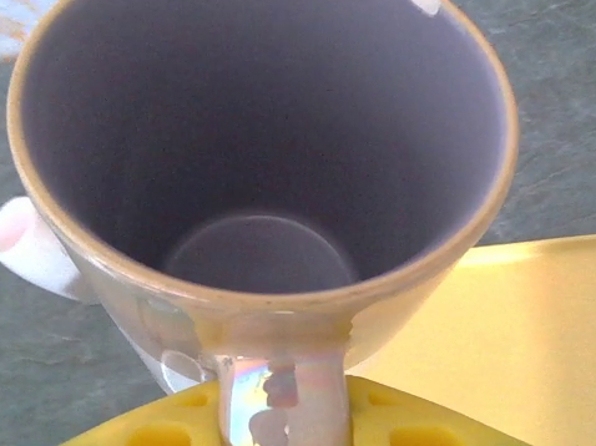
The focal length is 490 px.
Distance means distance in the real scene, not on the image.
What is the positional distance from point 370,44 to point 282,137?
0.04m

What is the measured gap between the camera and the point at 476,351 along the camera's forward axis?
1.001ft

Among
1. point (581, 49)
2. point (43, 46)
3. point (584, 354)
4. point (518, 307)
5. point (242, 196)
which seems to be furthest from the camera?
point (581, 49)

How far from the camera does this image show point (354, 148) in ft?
0.42

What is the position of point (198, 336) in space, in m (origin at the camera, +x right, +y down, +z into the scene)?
(-0.014, 0.016, 0.070)

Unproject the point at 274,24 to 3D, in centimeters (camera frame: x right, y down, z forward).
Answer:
(-0.5, -4.6, 11.1)

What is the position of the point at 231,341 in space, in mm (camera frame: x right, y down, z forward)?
(-9, 17, 68)

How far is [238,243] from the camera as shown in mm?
155

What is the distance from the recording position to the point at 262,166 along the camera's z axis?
147mm

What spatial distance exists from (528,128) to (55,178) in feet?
1.12

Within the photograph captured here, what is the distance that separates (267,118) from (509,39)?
0.32 metres

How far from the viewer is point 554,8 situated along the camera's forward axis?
0.37 m

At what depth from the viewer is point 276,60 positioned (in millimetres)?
119

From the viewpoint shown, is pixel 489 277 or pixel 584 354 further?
pixel 489 277

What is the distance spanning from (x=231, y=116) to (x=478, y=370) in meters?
0.24

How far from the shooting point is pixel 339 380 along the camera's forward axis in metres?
0.07

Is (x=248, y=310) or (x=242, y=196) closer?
(x=248, y=310)

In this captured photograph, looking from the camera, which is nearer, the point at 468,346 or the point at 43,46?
the point at 43,46

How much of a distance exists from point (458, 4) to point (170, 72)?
0.38 meters

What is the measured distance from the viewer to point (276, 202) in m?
0.16

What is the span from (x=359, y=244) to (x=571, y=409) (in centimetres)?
21.2

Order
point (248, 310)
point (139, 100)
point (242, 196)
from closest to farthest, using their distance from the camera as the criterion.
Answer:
point (248, 310)
point (139, 100)
point (242, 196)

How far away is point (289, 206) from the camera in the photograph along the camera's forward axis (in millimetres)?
157
